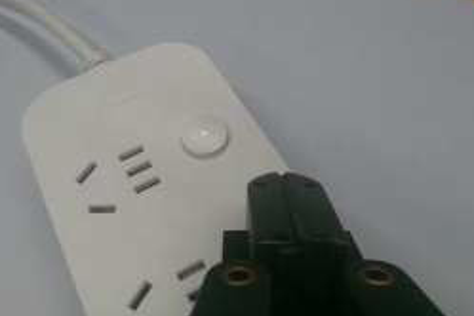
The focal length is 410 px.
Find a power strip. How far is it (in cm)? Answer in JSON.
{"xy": [151, 149], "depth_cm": 12.4}
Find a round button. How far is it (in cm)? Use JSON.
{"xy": [206, 136], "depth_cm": 12.4}
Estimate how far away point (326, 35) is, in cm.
18.8
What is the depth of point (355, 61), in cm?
18.0
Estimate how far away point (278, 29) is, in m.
0.19
